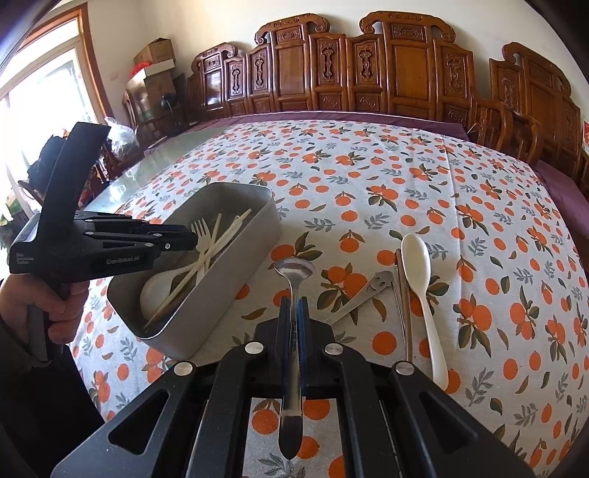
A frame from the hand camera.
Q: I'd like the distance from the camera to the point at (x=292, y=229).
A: 27.8 cm
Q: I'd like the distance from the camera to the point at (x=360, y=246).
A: 24.1 cm
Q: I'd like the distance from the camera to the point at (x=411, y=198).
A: 28.5 cm
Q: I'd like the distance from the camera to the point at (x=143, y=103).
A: 134.1 cm
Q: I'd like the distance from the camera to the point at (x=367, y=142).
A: 43.7 cm
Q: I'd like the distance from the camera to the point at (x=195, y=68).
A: 132.6 cm
